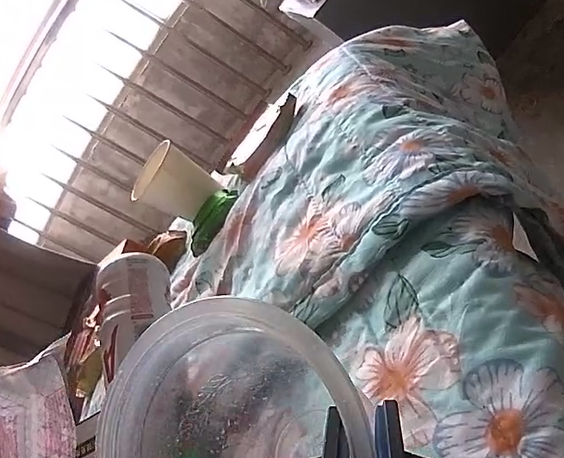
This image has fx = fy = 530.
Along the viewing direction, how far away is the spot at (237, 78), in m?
2.429 m
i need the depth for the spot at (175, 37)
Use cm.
228.6 cm
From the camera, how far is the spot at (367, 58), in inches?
19.7 in
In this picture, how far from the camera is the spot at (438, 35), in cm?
62.3 cm
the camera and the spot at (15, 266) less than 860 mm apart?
No
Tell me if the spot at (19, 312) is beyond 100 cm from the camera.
Yes
